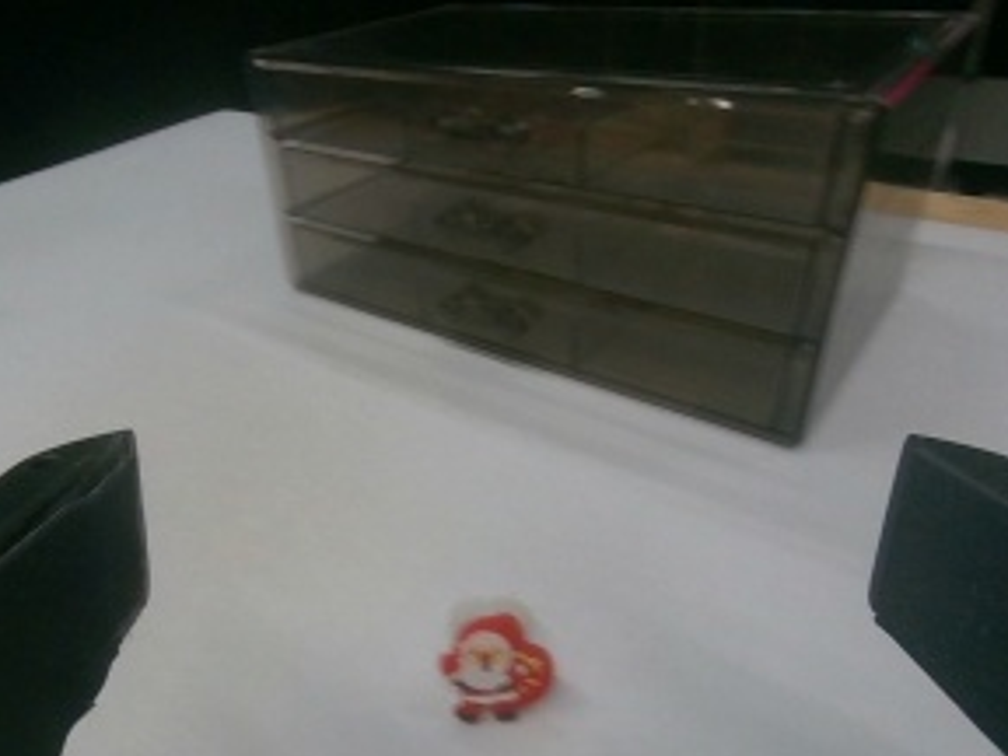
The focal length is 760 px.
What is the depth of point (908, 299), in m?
0.308
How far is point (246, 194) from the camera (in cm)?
48.2
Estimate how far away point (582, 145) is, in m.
0.233
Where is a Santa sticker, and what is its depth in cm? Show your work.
Pixel: (495, 663)
Endpoints: (480, 614), (513, 714)
Apparent size = √((513 - 480)² + (714 - 614)²) = 105 px
Real size ≈ 2.4 cm
Depth = focal length · real size / apparent size = 760 · 2.4 / 105 = 17.4 cm
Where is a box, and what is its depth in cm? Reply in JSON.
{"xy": [575, 173], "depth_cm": 23.9}
